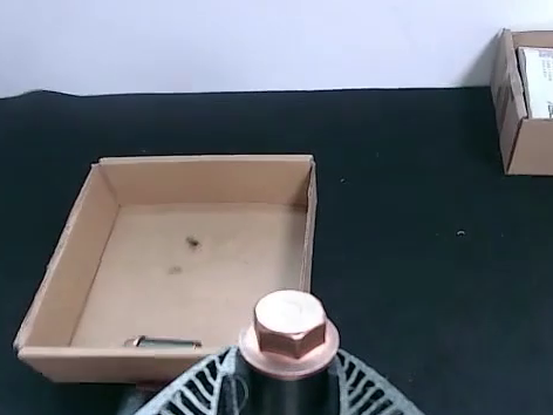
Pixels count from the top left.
Question: How far is it from the bolt at column 291, row 328 over to the cardboard box at column 210, row 285?
[a] 148 mm
[b] 262 mm
[c] 461 mm
Answer: [b] 262 mm

